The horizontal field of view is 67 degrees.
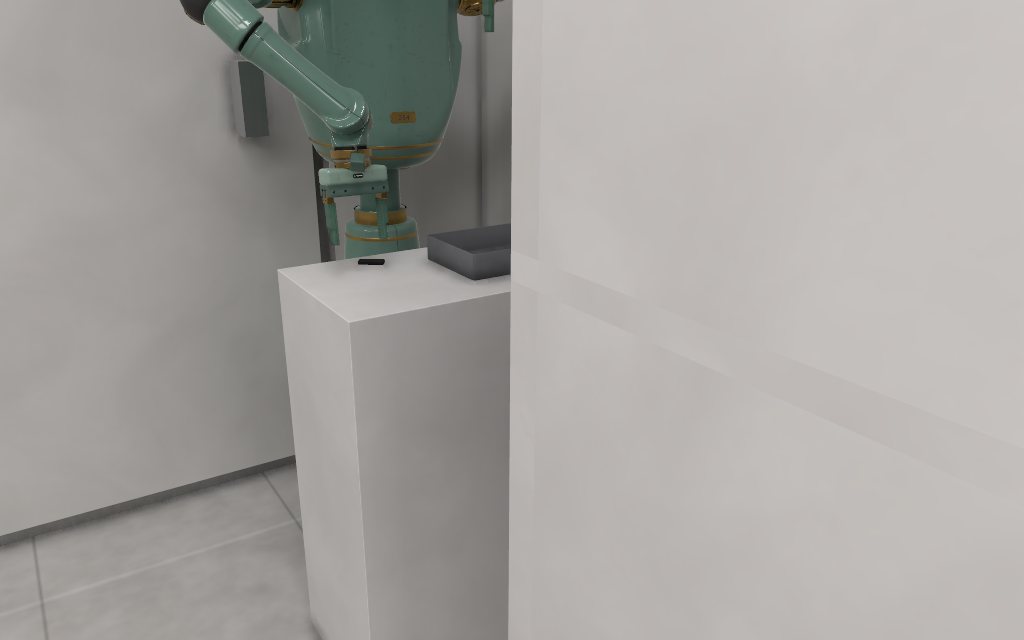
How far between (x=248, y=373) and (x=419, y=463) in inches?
40.51

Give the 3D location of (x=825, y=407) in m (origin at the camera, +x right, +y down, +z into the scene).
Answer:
(0.200, 0.056, 0.497)

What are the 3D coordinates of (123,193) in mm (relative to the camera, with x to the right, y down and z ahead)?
(-942, -307, 1891)

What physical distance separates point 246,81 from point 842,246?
1.736 m

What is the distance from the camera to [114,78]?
181.2 cm

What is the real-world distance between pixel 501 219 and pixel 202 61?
948 millimetres

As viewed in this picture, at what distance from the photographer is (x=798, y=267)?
1.624ft

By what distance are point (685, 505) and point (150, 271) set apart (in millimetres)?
1735

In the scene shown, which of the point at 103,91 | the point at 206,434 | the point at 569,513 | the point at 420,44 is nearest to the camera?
the point at 569,513

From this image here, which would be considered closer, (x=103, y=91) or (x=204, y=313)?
(x=103, y=91)

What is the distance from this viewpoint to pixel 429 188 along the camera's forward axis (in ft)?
7.846

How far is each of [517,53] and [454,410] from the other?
0.776m

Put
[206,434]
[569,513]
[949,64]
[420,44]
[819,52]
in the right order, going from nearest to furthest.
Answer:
[949,64] < [819,52] < [569,513] < [420,44] < [206,434]

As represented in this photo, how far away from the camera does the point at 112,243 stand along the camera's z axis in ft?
6.264

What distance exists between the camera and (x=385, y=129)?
1680 millimetres

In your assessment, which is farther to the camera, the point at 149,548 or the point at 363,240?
the point at 149,548

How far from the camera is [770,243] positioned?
51.0cm

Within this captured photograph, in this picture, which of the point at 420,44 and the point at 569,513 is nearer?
the point at 569,513

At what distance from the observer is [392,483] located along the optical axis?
1334 mm

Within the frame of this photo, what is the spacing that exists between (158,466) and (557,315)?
1773 mm

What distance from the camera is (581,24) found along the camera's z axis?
62.6cm

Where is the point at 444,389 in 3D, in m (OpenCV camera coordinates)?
(-0.116, 0.119, 1.338)

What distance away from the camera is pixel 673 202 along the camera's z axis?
0.577 m
